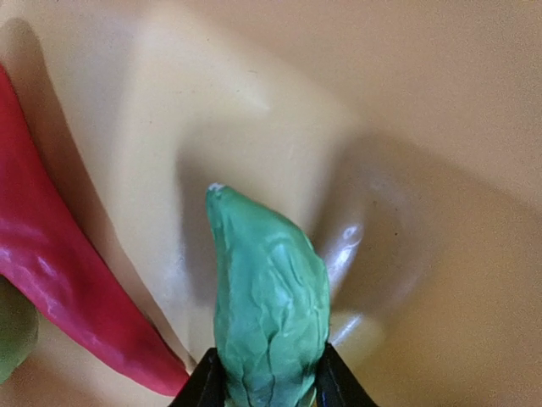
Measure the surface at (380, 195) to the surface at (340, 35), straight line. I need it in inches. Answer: Roughly 2.3 in.
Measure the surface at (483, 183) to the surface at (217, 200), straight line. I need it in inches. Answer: Roughly 4.3 in.
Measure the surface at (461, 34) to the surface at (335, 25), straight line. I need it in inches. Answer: Roughly 2.1 in.
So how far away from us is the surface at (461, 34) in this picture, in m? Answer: Roughly 0.081 m.
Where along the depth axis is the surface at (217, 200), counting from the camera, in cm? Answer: Roughly 7.7 cm.
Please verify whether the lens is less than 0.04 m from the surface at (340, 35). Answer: No.
